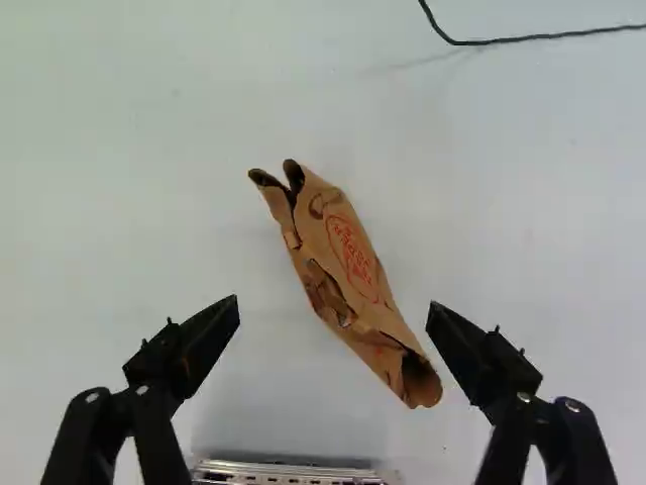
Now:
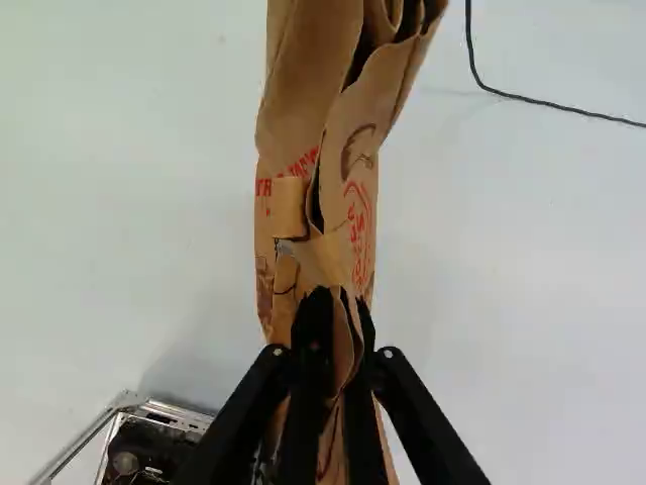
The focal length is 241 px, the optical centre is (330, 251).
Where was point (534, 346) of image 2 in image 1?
[597, 306]
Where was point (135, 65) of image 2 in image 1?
[104, 142]
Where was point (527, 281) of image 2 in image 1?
[569, 237]
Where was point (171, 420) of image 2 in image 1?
[228, 477]
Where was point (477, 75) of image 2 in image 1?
[444, 33]
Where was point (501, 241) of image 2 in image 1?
[525, 202]
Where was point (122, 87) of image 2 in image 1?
[99, 167]
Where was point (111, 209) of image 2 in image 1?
[121, 285]
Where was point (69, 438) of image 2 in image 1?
out of view
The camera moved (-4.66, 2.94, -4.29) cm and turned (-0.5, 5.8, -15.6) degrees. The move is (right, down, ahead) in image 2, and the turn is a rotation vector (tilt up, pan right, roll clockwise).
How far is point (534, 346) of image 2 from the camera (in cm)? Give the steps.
In image 1: (597, 306)
Lens distortion: too large to triangulate
Estimated depth: about 78.0 cm
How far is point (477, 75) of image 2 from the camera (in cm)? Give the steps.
In image 1: (444, 33)
Lens distortion: small
With the camera's turn undone = (444, 33) rotated by (0.5, -5.8, 15.6) degrees = (468, 75)
Parallax in x = 468 - 477 = -9 px, too small to triangulate
Estimated depth: about 69.8 cm
